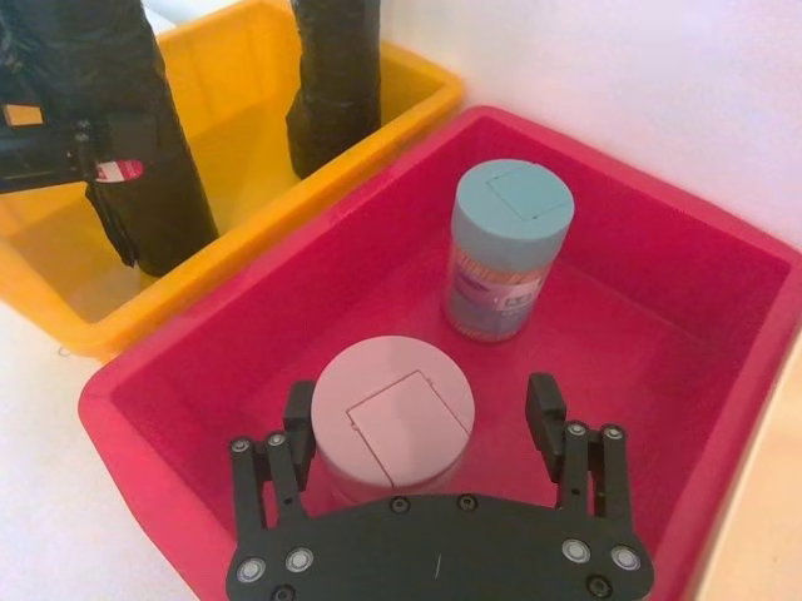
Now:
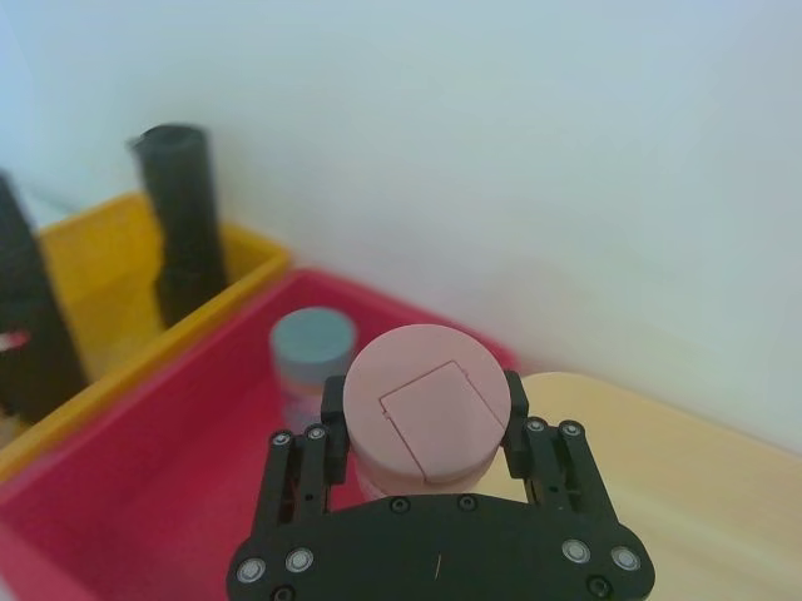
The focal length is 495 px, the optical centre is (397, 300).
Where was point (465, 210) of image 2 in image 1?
out of view
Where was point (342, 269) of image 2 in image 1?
[539, 111]
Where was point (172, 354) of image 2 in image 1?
[315, 208]
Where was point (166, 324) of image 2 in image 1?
[299, 174]
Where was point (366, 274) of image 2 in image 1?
[575, 120]
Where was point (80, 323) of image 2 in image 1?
[204, 161]
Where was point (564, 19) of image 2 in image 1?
out of view
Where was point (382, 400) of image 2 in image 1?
moved
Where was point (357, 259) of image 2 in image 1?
[567, 96]
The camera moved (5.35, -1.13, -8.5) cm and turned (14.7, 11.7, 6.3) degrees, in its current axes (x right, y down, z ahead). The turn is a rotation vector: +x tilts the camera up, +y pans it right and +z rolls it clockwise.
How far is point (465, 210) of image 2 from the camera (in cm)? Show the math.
Same point in image 1: out of view, so can't triangulate
Depth ≈ 30.2 cm
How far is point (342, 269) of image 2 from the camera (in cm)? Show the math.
Same point in image 1: (539, 111)
Lens distortion: small
With the camera's turn undone = (539, 111) rotated by (-14.7, -11.7, -6.3) degrees = (416, 242)
Disparity in x = 416 − 342 = 74 px
Pixels from centre = 416 − 397 = 19 px
Depth = (focal length × move right − pixels from centre × move ahead) / disparity = (495 × 5.35 − 19 × (-8.5)) / 74 = (2648.25 − (-161.5)) / 74 = 2809.75 / 74 = 38.0 cm
